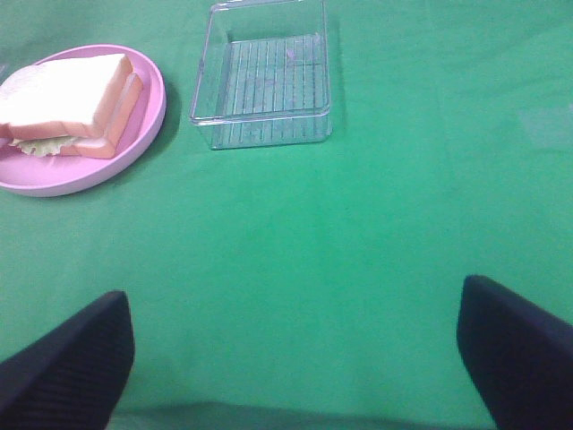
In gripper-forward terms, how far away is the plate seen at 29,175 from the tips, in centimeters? I'd say 33.0 centimeters.
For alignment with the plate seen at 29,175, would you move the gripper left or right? Should be left.
